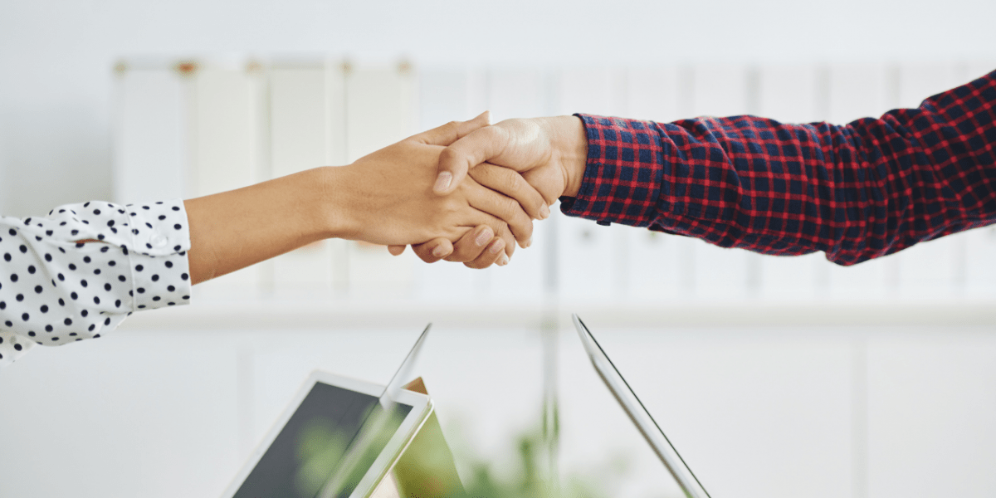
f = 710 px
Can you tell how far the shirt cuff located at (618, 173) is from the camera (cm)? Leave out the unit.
55.6

